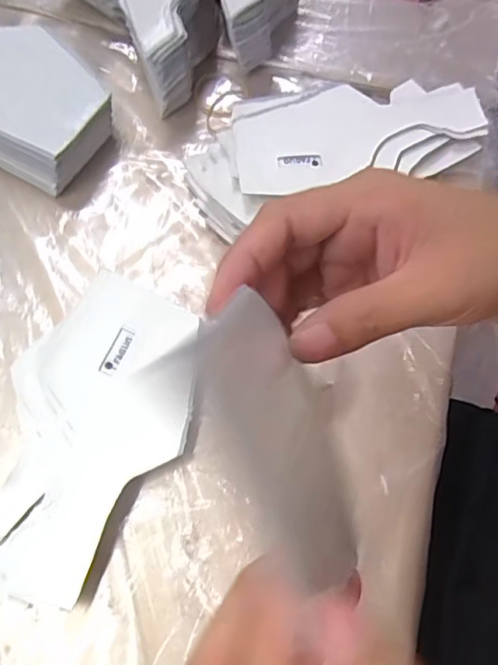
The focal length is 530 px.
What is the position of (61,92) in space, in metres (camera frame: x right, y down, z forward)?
(-0.147, -0.188, 0.439)

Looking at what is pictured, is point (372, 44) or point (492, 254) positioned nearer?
point (492, 254)

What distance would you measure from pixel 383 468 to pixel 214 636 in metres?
0.24

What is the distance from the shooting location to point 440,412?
373 mm

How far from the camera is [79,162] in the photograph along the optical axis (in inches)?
17.25

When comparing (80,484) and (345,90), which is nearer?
(80,484)

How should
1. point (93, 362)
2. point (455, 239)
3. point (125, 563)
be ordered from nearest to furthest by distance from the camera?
1. point (455, 239)
2. point (125, 563)
3. point (93, 362)

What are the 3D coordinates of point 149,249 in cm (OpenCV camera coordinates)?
(-7.8, -6.5, 42.9)

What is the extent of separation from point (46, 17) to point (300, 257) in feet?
1.50

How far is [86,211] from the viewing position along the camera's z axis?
0.44 metres

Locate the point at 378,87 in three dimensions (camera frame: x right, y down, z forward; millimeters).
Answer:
(118, -218, 492)

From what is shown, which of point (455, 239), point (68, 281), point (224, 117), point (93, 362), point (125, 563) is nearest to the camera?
point (455, 239)

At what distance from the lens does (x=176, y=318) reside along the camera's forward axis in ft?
1.28

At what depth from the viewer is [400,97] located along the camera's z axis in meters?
0.46

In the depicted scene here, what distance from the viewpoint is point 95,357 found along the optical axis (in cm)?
37.7

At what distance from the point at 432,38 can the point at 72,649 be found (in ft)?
1.89

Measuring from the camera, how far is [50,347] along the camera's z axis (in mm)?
384

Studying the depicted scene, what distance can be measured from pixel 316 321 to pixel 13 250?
1.045 feet

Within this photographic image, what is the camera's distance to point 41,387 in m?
0.38

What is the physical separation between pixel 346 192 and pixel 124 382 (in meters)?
0.23

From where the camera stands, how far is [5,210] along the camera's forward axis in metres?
0.44

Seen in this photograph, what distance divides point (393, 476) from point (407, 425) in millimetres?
38

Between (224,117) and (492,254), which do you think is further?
(224,117)
